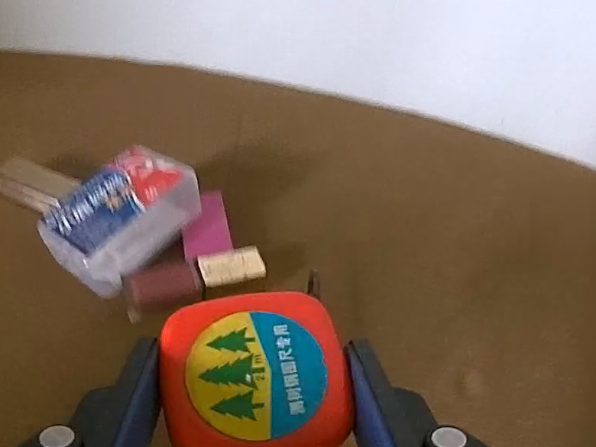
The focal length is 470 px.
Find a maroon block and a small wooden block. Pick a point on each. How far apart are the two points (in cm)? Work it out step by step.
Maroon block: at (163, 289), depth ≈ 26.3 cm
Small wooden block: at (233, 267), depth ≈ 27.7 cm
Gap across the image ≈ 4.1 cm
Depth gap = 27.7 − 26.3 = 1.4 cm
Total distance = √(gap across the image² + depth gap²) = √(4.1² + 1.4²) = 4.3 cm
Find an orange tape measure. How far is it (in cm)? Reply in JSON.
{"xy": [255, 385], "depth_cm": 10.0}
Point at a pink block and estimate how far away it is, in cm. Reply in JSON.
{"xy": [210, 231], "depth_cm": 30.3}
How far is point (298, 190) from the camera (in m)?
0.362
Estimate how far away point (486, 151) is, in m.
0.448
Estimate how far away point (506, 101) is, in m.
0.457
